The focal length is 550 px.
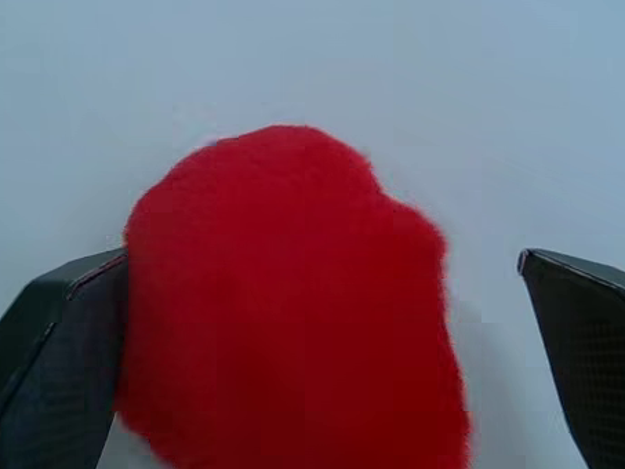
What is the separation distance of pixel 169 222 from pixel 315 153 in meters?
0.03

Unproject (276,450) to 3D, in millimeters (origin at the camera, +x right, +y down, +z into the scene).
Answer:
(-6, 33, 84)

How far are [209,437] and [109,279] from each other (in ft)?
0.09

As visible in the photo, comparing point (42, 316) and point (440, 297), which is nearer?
point (42, 316)

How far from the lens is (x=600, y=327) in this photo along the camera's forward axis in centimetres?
7.7

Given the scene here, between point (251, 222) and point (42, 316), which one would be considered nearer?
point (42, 316)

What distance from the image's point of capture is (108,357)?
0.08 meters

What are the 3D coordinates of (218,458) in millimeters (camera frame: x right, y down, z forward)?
(-14, 34, 84)

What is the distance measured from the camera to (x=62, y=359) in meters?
0.07

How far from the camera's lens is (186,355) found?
8.5 centimetres

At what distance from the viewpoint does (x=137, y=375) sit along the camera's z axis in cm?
8.3

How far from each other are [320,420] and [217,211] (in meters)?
0.04

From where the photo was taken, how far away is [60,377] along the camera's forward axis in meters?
0.07

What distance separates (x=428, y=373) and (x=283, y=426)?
2.6 centimetres

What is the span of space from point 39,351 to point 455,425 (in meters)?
0.07

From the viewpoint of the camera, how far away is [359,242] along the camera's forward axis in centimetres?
10.1

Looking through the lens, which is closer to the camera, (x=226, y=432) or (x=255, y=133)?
(x=226, y=432)

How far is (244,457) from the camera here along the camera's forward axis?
8.4 centimetres

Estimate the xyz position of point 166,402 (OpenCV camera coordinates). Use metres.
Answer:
(-0.022, 0.025, 0.083)

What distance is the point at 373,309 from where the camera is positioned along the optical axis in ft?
0.31
